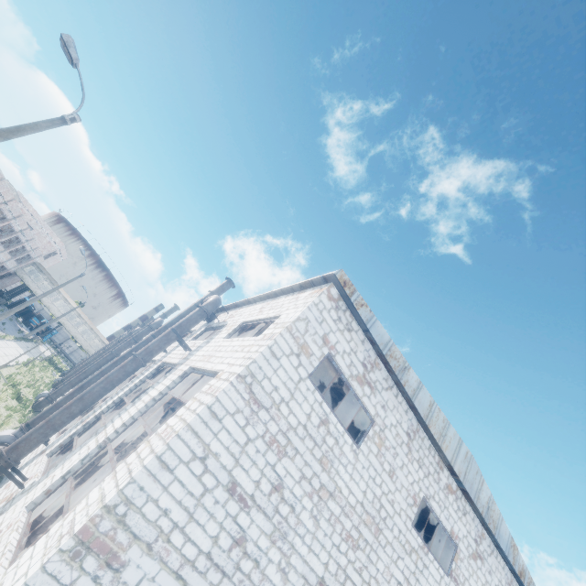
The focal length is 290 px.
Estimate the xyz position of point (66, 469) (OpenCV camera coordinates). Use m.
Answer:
(-6.31, 4.91, 8.16)

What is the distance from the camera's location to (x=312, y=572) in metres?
7.30

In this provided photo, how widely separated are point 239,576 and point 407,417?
674 cm

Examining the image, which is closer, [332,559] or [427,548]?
[332,559]

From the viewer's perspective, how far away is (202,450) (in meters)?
6.29

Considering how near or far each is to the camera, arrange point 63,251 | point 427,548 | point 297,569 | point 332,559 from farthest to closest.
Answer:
point 63,251 > point 427,548 > point 332,559 > point 297,569

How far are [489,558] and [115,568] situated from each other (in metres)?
14.1

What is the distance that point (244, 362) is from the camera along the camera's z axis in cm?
744

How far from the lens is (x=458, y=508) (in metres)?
11.1

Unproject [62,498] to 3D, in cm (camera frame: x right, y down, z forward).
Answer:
(-653, 583, 830)

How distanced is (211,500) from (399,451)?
21.0ft

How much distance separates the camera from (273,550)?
269 inches

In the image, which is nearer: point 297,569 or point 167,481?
point 167,481

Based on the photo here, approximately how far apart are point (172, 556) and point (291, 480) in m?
2.88

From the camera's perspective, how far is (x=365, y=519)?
27.9 ft

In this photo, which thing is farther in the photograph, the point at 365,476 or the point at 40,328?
the point at 40,328

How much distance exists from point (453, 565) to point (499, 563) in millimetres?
3600

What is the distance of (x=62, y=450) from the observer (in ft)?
37.1

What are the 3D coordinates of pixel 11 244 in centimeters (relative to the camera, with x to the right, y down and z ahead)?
(-3841, -656, 3997)

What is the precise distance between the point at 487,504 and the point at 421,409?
223 inches

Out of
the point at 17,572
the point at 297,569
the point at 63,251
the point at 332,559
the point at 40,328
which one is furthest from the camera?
the point at 63,251

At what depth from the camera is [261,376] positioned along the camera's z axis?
24.0 ft

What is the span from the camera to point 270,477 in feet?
23.2
